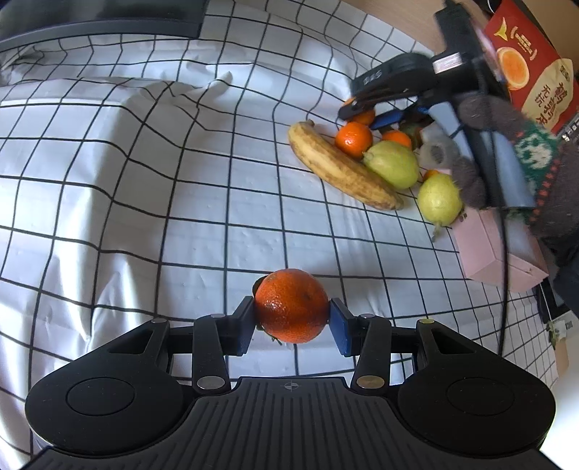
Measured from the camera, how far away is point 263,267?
199 millimetres

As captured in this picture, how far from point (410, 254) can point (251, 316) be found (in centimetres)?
20.7

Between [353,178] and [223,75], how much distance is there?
0.635ft

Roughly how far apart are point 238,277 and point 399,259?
16.2cm

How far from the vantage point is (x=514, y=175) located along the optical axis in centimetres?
11.0

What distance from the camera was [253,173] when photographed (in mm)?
245

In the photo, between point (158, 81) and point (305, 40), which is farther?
point (305, 40)

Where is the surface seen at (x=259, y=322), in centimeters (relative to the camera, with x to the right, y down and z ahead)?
(-1.5, 4.2, 13.0)

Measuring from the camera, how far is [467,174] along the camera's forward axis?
13.3 centimetres

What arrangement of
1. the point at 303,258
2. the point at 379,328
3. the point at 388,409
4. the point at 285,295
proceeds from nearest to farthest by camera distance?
1. the point at 388,409
2. the point at 379,328
3. the point at 285,295
4. the point at 303,258

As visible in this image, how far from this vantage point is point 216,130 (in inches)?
10.14

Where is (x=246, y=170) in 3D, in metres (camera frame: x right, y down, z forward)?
(-0.040, -0.062, 0.244)

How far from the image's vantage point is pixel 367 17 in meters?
0.28

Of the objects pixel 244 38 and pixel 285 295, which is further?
pixel 244 38

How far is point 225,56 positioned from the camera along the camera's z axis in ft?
0.90

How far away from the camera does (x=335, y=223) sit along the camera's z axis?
0.814 ft

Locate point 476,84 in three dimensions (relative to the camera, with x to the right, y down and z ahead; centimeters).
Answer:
(10.6, -8.8, 10.8)

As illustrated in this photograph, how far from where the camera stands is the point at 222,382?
61 millimetres

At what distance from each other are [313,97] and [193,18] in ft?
0.60

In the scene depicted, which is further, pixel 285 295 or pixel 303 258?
pixel 303 258

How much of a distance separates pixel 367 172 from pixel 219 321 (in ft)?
0.71

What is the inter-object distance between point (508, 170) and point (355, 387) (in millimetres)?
142

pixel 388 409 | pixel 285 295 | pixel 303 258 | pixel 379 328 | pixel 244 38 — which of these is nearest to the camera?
pixel 388 409
